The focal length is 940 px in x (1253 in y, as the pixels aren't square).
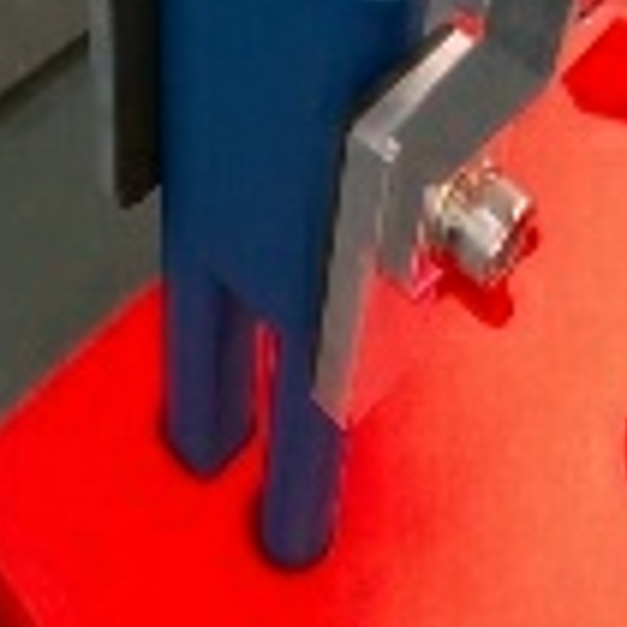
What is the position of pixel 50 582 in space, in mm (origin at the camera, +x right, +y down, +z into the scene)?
(-51, 39, 174)

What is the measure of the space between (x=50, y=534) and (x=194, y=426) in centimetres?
3.4

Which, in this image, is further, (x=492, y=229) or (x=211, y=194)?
(x=211, y=194)

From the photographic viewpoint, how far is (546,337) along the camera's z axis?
0.214m

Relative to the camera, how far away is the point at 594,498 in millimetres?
194

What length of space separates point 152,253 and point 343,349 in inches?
6.69

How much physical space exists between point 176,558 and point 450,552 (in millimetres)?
54

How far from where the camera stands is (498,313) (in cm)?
22.1

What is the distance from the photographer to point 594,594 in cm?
18.3

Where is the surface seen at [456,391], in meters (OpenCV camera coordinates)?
(0.030, 0.013, 0.205)

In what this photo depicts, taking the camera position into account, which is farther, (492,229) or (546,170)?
(546,170)

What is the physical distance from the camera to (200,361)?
0.547 ft

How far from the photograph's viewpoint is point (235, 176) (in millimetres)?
137

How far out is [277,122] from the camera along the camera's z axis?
0.415 ft

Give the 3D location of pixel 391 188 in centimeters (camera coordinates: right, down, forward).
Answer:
(0.8, -1.0, 10.9)

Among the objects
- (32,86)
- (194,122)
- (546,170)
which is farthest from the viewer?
(32,86)

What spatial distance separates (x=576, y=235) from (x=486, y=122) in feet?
0.423

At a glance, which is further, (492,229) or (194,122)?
(194,122)

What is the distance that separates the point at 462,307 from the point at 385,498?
0.144 ft

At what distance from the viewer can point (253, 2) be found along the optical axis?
0.121m

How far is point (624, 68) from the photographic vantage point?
0.278 meters

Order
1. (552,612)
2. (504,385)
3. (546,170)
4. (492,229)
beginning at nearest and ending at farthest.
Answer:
(492,229) → (552,612) → (504,385) → (546,170)

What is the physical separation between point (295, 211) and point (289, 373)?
0.028m
